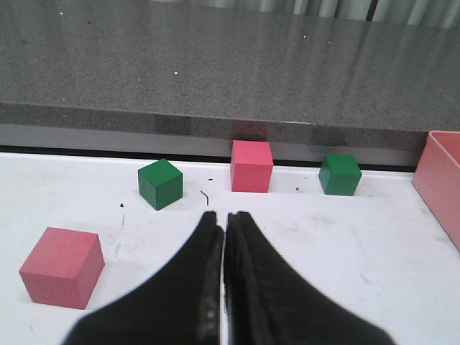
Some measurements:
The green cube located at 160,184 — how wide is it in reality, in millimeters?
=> Roughly 72 mm.
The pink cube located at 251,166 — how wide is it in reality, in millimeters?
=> Roughly 63 mm.
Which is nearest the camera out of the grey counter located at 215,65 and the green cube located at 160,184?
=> The green cube.
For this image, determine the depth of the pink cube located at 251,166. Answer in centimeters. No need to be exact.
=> Roughly 54 cm.
